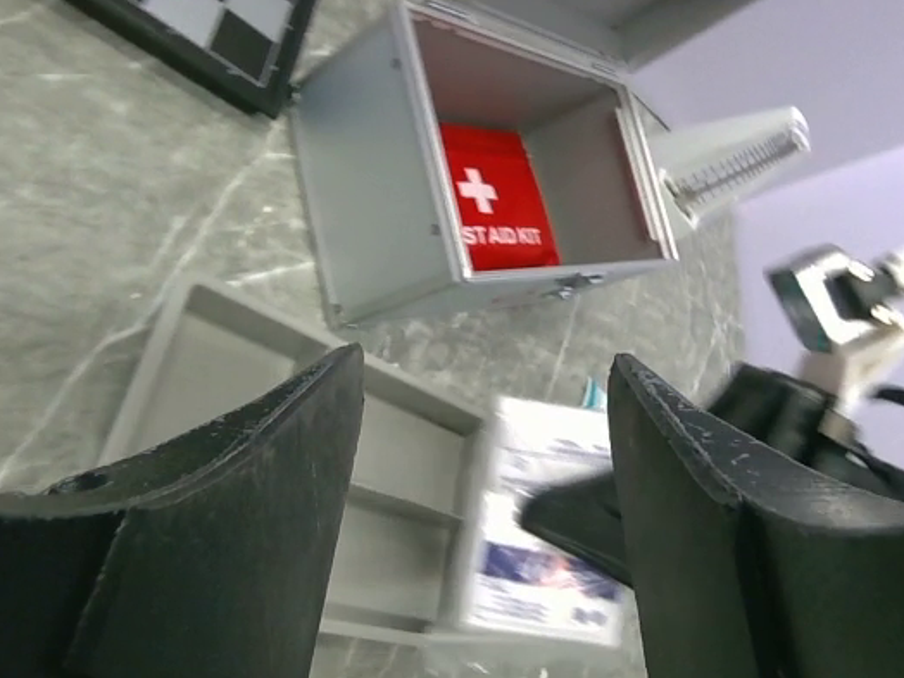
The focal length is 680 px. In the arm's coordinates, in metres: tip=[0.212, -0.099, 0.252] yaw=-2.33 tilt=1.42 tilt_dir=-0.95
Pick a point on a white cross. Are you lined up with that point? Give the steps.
White cross: at (489, 194)
Going straight down, the gripper lands at: (68, 475)
Gap right in the image ≈ 0.211 m
Gap up in the image ≈ 0.234 m
Image right, in the arm's axes = (cos(yaw), sin(yaw)) = (cos(-2.33), sin(-2.33)) = (-0.688, -0.725)
Image up, in the arm's axes = (-sin(yaw), cos(yaw)) = (0.725, -0.688)
Move = gap right × image right + gap up × image up = 0.211 × (-0.688, -0.725) + 0.234 × (0.725, -0.688) = (0.024, -0.314) m
Goal = tip + move = (0.212, -0.099) + (0.024, -0.314) = (0.236, -0.413) m
Distance to move = √(0.024² + (-0.314)²) = 0.315 m
Lined up (within 0.02 m)? 0.315 ≥ 0.02, so no
